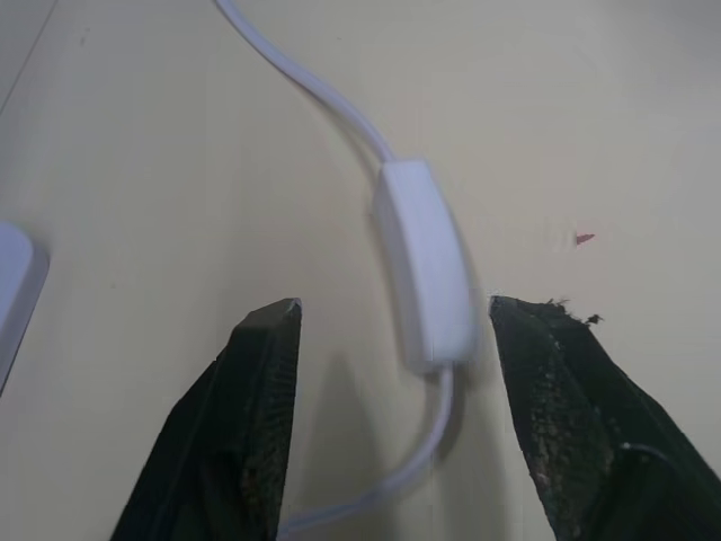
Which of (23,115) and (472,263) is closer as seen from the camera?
(472,263)

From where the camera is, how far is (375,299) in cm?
13.7

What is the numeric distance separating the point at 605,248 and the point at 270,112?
0.132 meters

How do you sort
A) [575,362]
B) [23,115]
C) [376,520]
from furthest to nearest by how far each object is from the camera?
1. [23,115]
2. [376,520]
3. [575,362]

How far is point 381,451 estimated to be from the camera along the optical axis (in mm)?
118

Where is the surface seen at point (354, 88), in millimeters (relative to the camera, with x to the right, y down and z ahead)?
(-3, -74, 178)

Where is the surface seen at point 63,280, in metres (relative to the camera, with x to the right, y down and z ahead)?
(-0.104, 0.003, 0.154)

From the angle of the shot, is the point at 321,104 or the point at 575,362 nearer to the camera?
the point at 575,362

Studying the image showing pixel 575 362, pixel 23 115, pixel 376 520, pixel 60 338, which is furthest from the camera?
pixel 23 115

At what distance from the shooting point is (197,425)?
0.064 metres

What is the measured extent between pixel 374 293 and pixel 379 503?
0.058 meters

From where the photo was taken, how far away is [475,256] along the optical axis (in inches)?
5.55

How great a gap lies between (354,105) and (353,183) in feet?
0.123

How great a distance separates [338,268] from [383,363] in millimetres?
34

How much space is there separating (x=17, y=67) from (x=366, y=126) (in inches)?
6.74

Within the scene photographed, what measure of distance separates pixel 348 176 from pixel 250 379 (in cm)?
10.5

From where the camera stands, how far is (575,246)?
0.140 meters

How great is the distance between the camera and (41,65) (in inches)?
7.98

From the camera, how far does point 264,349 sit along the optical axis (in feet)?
0.245

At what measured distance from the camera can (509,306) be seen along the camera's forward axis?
0.099 metres

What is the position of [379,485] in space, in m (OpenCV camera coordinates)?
(0.005, 0.055, 0.113)

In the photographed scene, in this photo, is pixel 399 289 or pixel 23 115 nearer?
pixel 399 289

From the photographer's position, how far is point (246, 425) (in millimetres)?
63
